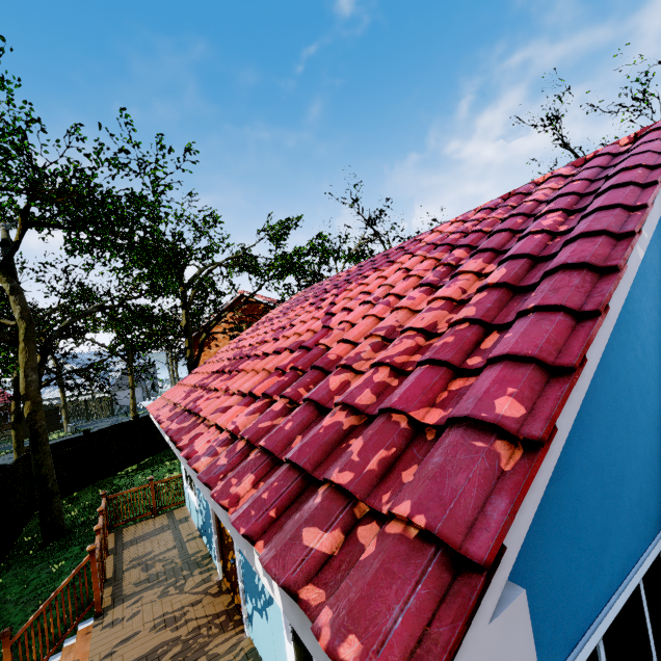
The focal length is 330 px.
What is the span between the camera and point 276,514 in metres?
1.99

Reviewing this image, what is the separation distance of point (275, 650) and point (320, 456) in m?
3.40

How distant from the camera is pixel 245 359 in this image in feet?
22.4

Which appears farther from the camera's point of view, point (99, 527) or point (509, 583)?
point (99, 527)

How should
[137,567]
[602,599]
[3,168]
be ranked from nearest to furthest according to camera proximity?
[602,599] → [137,567] → [3,168]

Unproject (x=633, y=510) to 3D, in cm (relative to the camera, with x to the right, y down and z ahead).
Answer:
(229, 136, 251)

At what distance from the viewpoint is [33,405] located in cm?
1034

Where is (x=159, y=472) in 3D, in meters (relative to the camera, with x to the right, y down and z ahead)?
(-7.96, 6.62, 15.51)

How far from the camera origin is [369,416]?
2.36m

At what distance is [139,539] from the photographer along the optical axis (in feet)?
26.6

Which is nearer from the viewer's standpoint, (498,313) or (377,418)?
(377,418)

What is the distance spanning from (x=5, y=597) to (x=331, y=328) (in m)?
10.5

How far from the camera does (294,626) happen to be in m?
1.57

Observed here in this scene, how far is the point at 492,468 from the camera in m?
1.39

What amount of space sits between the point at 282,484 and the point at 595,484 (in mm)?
2096

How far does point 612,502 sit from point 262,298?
79.9 feet

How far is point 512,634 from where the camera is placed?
1.17m

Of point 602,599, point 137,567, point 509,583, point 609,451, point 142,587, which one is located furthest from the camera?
point 137,567

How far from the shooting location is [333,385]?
9.85ft

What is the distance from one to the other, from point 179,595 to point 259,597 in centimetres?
279

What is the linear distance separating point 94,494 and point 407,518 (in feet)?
57.5

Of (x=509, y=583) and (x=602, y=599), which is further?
(x=602, y=599)

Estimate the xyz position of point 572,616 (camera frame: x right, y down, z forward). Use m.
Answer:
(1.39, 1.65, 1.92)
